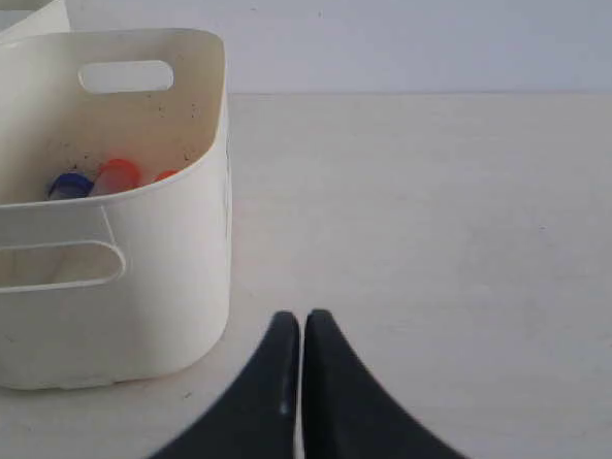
What distance separates the blue cap located at (69, 183) from the camera? Answer in centimeters. Number only. 44.9
What distance separates point (586, 355) from the camera? Answer in centimeters. Number only. 32.1
What distance separates point (523, 153) from the camera? Answer in centimeters. Number only. 51.7
What distance separates the orange cap located at (118, 172) from the camera? Answer in centimeters. Number only. 46.5
What distance separates point (183, 48) from the camera? Answer in centimeters. Number only. 40.6
